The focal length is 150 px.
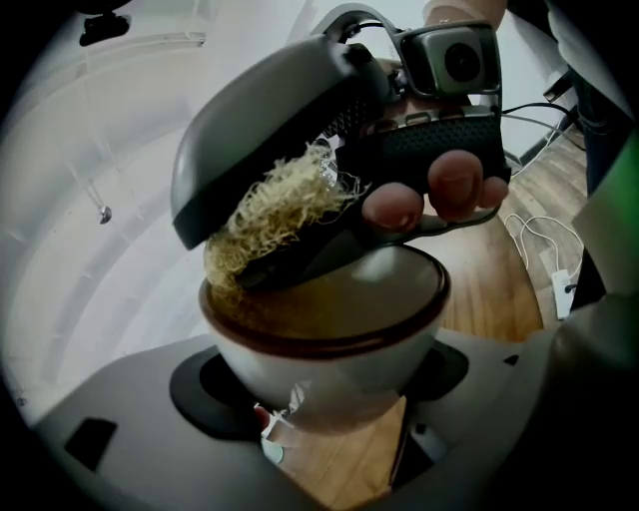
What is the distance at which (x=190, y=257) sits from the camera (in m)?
3.04

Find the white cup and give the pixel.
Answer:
(300, 365)

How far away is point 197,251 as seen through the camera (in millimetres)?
3195
